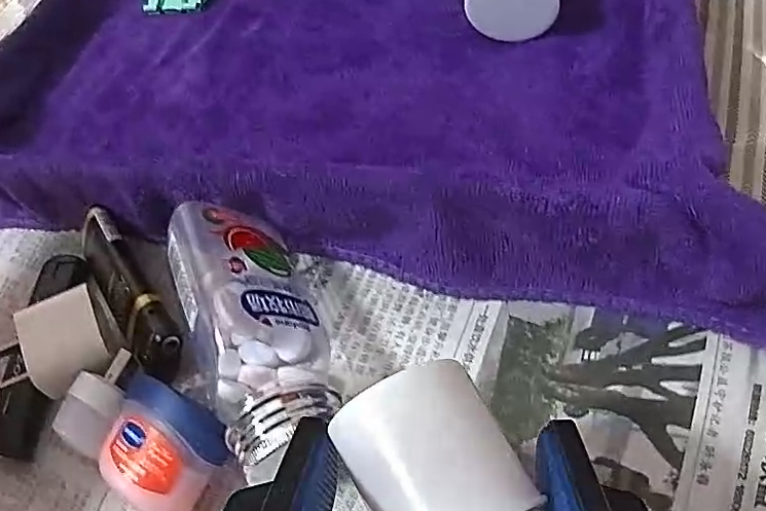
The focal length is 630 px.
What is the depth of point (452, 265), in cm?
17.6
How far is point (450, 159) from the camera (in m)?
0.207
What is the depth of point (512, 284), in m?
0.175
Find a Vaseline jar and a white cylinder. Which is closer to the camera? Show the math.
Vaseline jar: pixel (162, 445), depth ~ 15.5 cm
White cylinder: pixel (435, 461), depth ~ 10.1 cm
Compare the depths: 10.1 < 15.5
Closer to the camera: white cylinder
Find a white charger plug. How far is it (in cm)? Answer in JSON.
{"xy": [55, 342], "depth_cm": 17.0}
